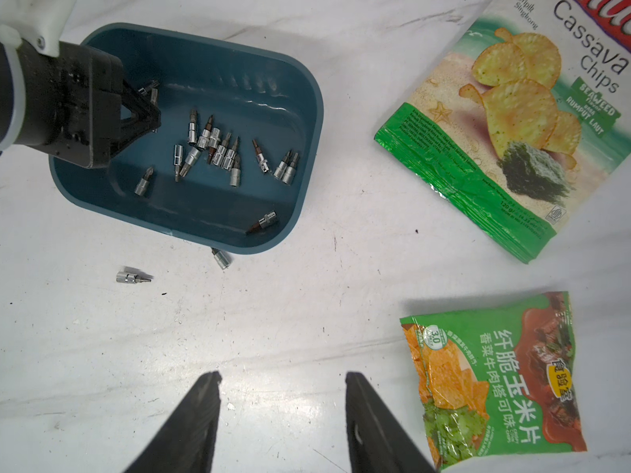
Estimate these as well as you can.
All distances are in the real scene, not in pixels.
- distance point 496,261 to point 89,67: 0.360 m
- point 286,15 observed depth: 0.294 m
- Euclidean distance point 227,341 to point 285,454: 0.125 m
- point 521,272 depth (from camera): 0.290 m
- point 561,256 → point 521,272 length: 0.040 m
- point 285,454 distance from lens: 0.278 m
- lens-to-point 89,67 distance: 0.134 m
- distance from camera to point 561,256: 0.291 m
